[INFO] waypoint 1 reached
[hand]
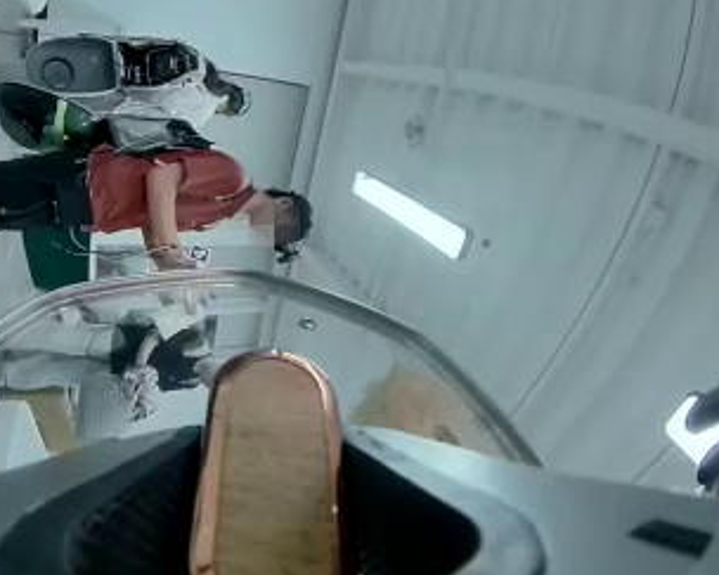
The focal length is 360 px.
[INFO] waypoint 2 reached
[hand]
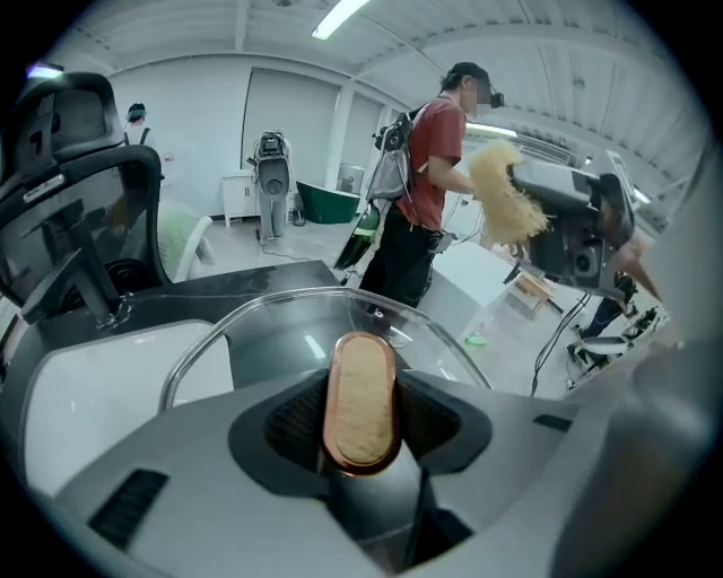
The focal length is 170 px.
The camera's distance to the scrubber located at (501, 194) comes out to 0.4 feet.
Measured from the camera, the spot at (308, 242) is 7.0 feet away.
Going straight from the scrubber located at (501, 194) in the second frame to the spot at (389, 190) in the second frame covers 2.0 feet.
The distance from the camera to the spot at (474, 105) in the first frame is 7.1 feet.
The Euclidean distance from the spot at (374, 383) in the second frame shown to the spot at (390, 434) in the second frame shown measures 0.1 feet.
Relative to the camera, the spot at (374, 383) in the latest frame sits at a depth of 0.3 feet.
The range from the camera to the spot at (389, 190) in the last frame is 2.1 feet.
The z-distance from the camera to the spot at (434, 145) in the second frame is 1.6 feet.
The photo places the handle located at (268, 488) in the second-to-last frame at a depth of 0.3 feet.
